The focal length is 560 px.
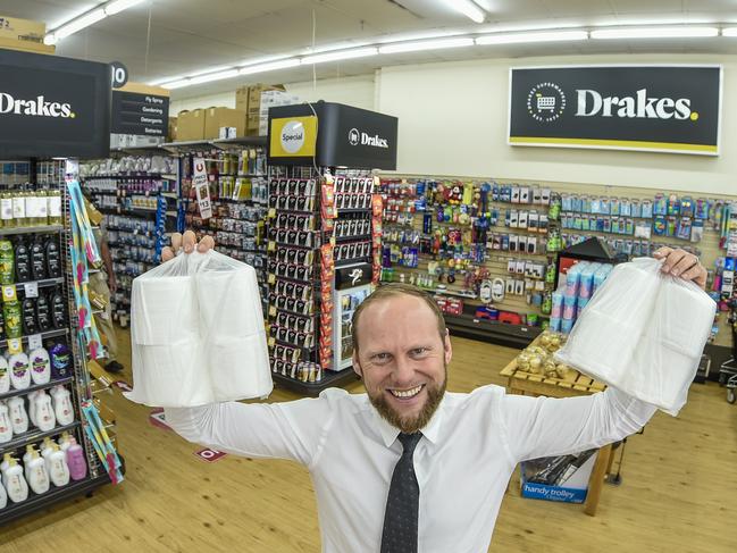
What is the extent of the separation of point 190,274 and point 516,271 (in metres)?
7.33

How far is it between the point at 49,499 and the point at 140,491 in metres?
0.61

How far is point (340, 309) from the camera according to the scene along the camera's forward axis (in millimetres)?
5820

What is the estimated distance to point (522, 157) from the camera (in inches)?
329

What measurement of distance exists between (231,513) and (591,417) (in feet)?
9.62

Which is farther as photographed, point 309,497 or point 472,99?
point 472,99

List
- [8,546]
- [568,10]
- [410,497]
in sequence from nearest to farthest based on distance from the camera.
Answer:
[410,497]
[8,546]
[568,10]

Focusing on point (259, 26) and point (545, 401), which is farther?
point (259, 26)

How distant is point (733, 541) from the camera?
3.69 metres

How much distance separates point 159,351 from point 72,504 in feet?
10.2

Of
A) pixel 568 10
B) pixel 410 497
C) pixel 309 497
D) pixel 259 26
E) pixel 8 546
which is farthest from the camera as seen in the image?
pixel 259 26

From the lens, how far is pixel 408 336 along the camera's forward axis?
4.73ft

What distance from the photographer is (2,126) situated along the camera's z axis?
3.13 m

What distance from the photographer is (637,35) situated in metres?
6.75

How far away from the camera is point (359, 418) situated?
1610mm

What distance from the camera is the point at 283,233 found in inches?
228

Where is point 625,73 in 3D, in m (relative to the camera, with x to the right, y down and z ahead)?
(3.44, -2.73, 7.52)

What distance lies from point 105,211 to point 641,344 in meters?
9.07

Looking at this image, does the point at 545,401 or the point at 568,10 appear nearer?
the point at 545,401

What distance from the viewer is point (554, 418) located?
161 centimetres

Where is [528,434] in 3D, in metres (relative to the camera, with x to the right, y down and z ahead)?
(0.46, 0.45, 1.61)

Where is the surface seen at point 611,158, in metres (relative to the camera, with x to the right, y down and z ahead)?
(3.36, -1.63, 7.75)

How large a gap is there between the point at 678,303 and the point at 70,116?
3.42m
